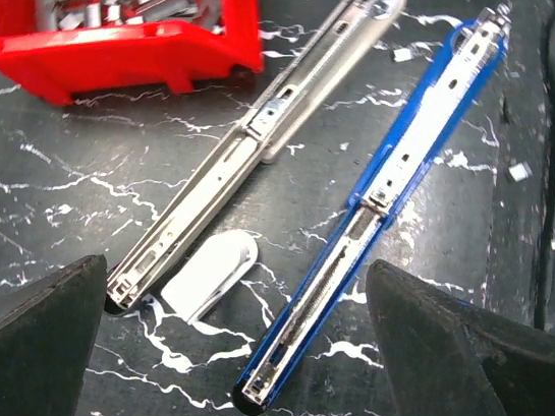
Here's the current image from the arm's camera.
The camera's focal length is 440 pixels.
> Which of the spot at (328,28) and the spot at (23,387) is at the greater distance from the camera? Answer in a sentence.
The farther one is the spot at (328,28).
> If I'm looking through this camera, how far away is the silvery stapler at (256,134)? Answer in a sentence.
I'd estimate 28 centimeters.
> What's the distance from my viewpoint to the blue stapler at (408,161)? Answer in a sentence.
The depth is 27 centimeters.
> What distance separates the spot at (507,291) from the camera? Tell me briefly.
Close to 28 centimeters.
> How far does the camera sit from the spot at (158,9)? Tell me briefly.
Roughly 31 centimeters.
